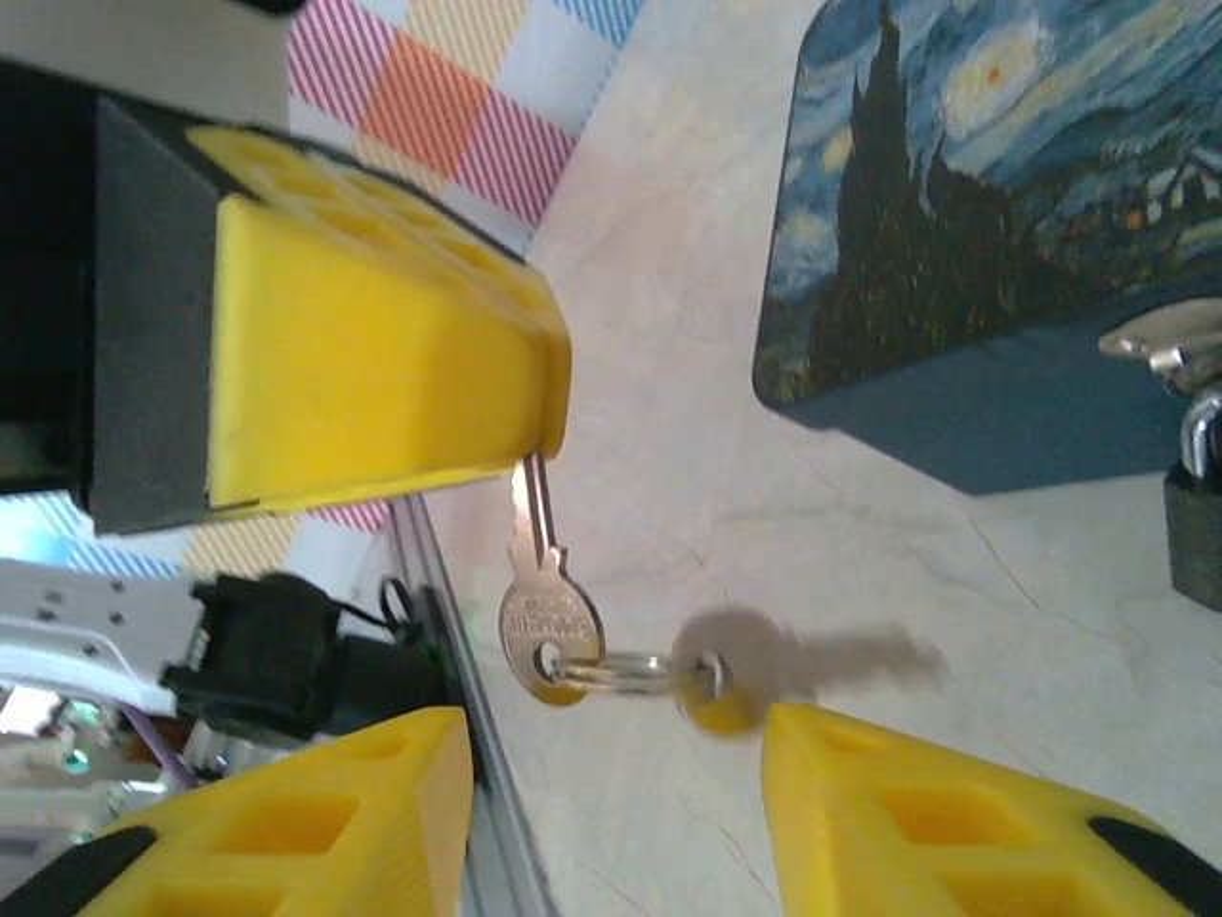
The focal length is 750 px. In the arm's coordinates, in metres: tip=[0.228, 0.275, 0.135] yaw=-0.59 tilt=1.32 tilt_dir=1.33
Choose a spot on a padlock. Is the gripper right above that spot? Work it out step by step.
Padlock: pixel (1194, 482)
Where the gripper would land: (614, 744)
Gap right in the image ≈ 0.051 m
Gap up in the image ≈ 0.052 m
Image right, in the arm's axes = (cos(yaw), sin(yaw)) = (cos(-0.59), sin(-0.59)) = (0.831, -0.556)
Image up, in the arm's axes = (-sin(yaw), cos(yaw)) = (0.556, 0.831)
Move = gap right × image right + gap up × image up = 0.051 × (0.831, -0.556) + 0.052 × (0.556, 0.831) = (0.071, 0.015) m
Goal = tip + move = (0.228, 0.275) + (0.071, 0.015) = (0.299, 0.290) m
Length of the move = √(0.071² + 0.015²) = 0.073 m
Lined up (within 0.02 m)? 0.073 ≥ 0.02, so no
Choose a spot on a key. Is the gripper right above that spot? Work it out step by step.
Key: pixel (548, 619)
Where the gripper would land: (614, 744)
Gap right in the image ≈ 0.006 m, ignoring height (the point only appears left of the landing spot because of the viewpoint)
Gap up in the image ≈ 0.011 m
Image right, in the arm's axes = (cos(yaw), sin(yaw)) = (cos(-0.59), sin(-0.59)) = (0.831, -0.556)
Image up, in the arm's axes = (-sin(yaw), cos(yaw)) = (0.556, 0.831)
Move = gap right × image right + gap up × image up = 0.006 × (0.831, -0.556) + 0.011 × (0.556, 0.831) = (0.011, 0.006) m
Goal = tip + move = (0.228, 0.275) + (0.011, 0.006) = (0.239, 0.281) m
Length of the move = √(0.011² + 0.006²) = 0.013 m
Lined up (within 0.02 m)? 0.013 < 0.02, so yes
